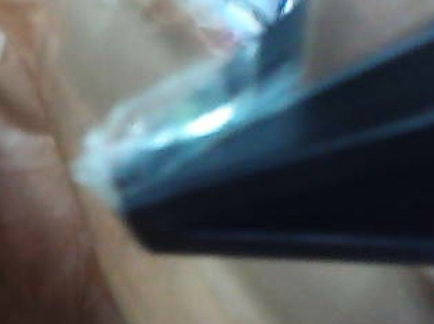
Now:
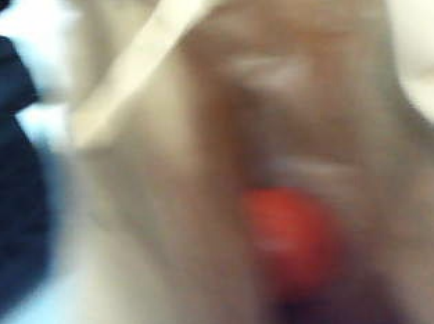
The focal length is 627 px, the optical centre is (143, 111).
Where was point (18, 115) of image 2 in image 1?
out of view
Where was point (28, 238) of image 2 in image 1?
out of view
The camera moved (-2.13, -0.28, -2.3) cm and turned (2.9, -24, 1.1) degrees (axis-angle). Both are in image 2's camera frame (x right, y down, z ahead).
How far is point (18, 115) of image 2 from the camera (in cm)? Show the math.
In image 1: out of view, so can't triangulate
Estimated depth ≈ 49.7 cm
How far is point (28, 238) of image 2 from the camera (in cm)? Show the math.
In image 1: out of view, so can't triangulate
Estimated depth ≈ 44.1 cm
